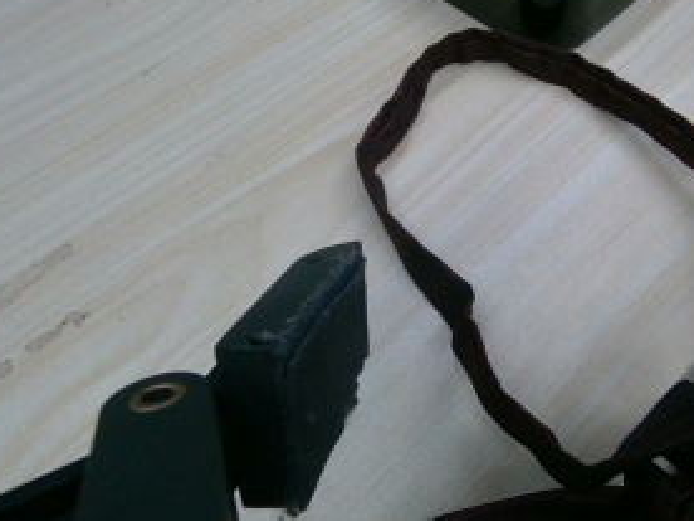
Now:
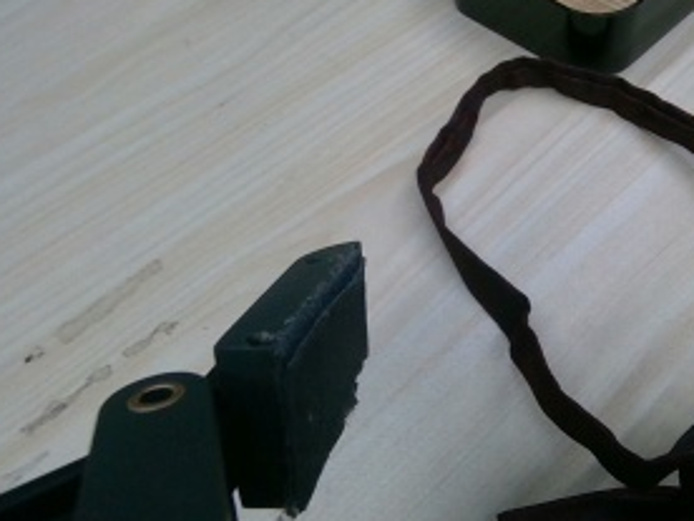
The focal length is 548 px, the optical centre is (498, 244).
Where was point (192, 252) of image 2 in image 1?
[108, 236]
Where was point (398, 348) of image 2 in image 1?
hidden
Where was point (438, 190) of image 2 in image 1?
[381, 170]
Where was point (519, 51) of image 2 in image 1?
[470, 23]
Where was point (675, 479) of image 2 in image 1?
[620, 480]
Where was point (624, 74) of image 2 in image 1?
[580, 50]
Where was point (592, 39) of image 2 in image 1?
[547, 11]
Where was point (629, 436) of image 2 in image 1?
[575, 433]
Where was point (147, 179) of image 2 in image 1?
[58, 154]
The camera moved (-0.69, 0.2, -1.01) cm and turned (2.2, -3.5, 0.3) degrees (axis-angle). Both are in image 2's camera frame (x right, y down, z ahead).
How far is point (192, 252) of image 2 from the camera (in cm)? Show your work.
Match in image 1: (108, 236)
Lens distortion: small
With the camera's turn undone = (108, 236) rotated by (-2.2, 3.5, -0.3) degrees = (156, 259)
Shift in x = 156 − 192 = -36 px
Pixels from centre = 156 − 498 = -342 px
Depth = (focal length × move right − pixels from centre × move ahead) ÷ shift = (548 × (-0.69) − (-342) × (-1.01)) ÷ (-36) = (-378.12 − 345.42) ÷ (-36) = -723.54 ÷ (-36) = 20.1 cm
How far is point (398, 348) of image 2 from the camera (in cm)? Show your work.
Match in image 1: hidden, so can't triangulate
Depth ≈ 16.7 cm
